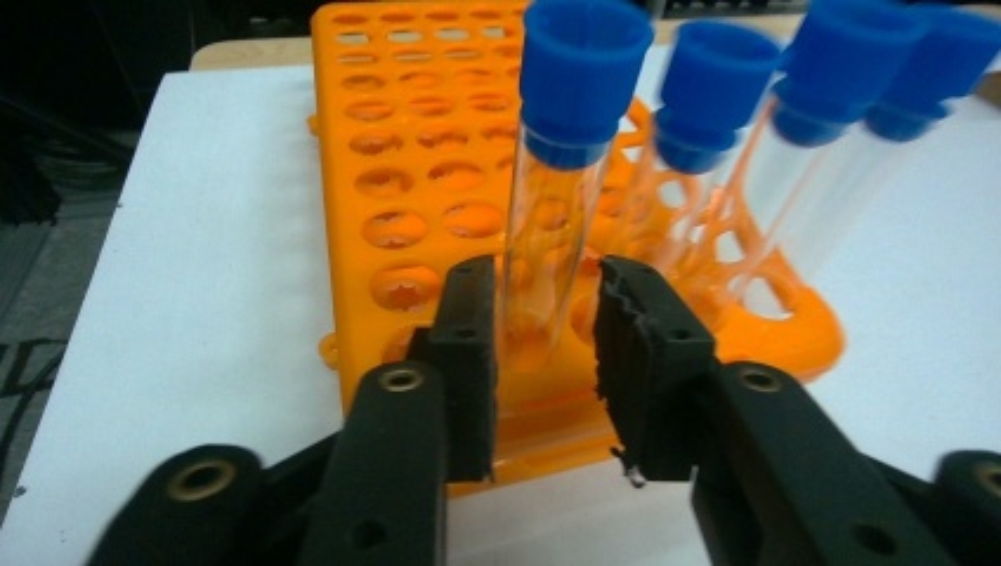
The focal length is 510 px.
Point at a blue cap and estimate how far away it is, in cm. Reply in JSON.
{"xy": [589, 36], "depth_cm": 6.5}
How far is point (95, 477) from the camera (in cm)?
14.0
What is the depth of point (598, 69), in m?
0.06
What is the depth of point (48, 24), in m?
0.96
